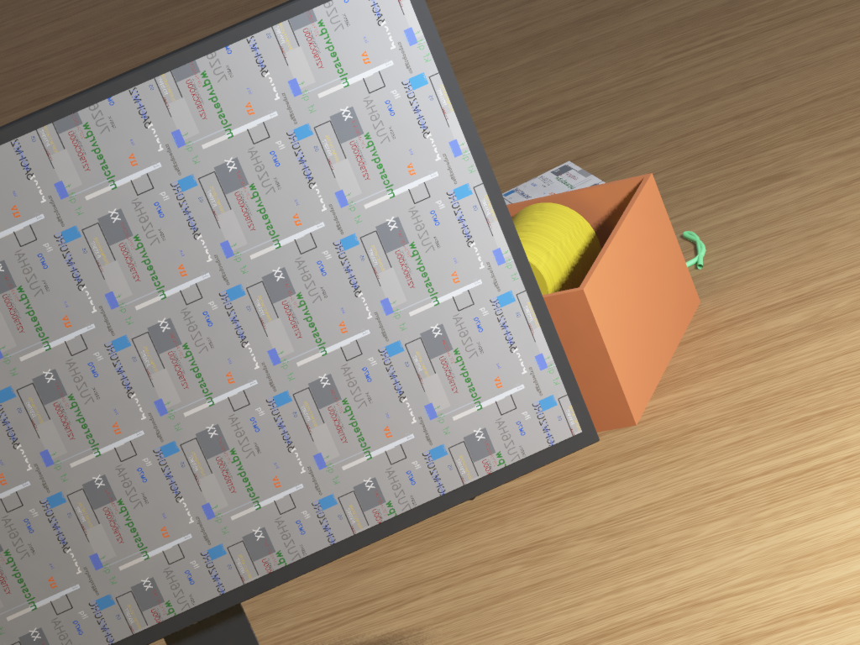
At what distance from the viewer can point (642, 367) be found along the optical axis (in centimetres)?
233.3

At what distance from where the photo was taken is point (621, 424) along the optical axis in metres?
2.306

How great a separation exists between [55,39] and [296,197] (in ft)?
7.204

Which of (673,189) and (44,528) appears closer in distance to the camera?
(44,528)

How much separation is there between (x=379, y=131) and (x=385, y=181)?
0.033 meters

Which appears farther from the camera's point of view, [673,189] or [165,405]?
[673,189]

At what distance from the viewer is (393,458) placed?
6.464ft

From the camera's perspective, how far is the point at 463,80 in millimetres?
3223

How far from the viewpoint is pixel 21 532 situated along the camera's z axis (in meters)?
1.932

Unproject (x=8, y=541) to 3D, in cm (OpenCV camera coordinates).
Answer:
(-27.0, 14.0, 193.2)

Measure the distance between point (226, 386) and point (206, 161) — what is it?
0.150 m

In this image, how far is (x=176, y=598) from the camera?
196.9cm

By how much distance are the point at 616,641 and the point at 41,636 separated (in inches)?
15.00

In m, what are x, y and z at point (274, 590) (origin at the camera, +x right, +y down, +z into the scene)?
(-0.118, 0.203, 2.278)

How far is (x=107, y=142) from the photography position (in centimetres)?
186.5

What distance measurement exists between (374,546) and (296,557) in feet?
1.015

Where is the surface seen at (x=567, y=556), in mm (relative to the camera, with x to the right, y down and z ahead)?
(98, 167, 2151)

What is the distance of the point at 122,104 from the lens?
186.0 cm

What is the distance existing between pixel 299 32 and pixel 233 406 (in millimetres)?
247

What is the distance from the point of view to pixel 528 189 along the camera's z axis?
2.809 m
